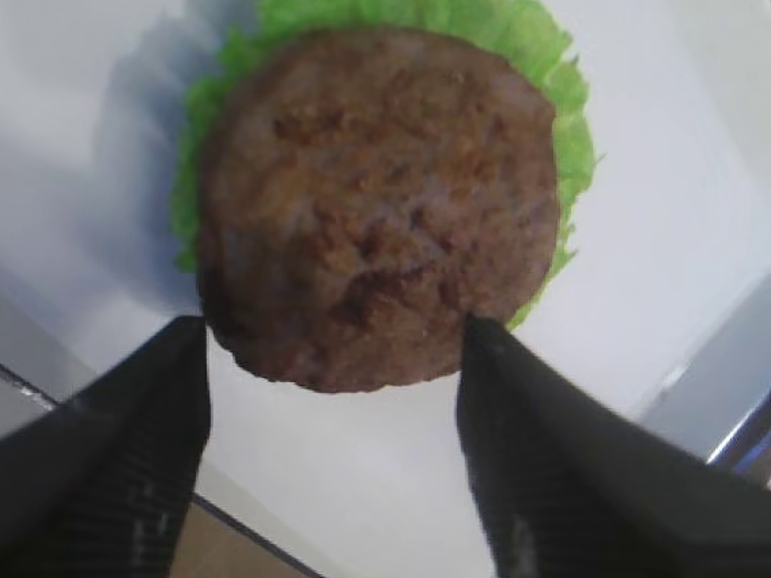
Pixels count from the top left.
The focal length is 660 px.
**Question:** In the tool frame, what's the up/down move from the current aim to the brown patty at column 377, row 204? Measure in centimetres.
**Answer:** Target offset 2.0 cm up.

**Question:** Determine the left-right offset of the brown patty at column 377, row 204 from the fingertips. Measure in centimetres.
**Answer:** My estimate is 0.9 cm right.

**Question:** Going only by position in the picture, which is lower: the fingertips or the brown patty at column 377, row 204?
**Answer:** The fingertips are lower in the picture.

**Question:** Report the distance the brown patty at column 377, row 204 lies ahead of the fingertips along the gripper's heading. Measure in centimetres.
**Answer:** That'd be 3.3 cm.

